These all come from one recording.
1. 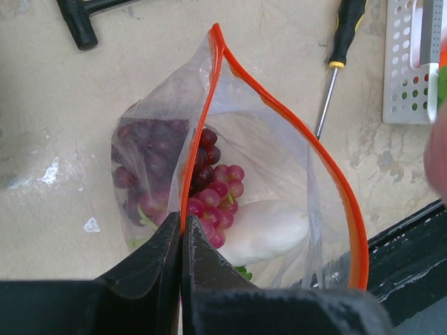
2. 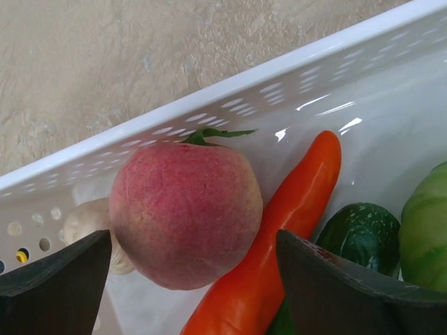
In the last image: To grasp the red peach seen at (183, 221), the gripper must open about 0.065 m.
